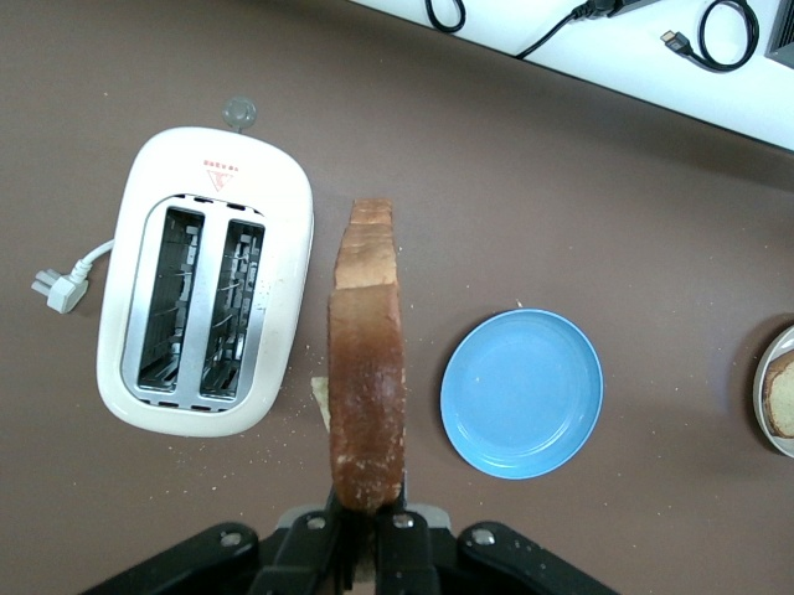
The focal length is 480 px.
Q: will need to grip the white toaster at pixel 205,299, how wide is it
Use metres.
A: 0.129 m
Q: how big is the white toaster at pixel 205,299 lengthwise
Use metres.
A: 0.215 m
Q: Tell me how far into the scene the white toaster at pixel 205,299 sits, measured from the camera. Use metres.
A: 0.338 m
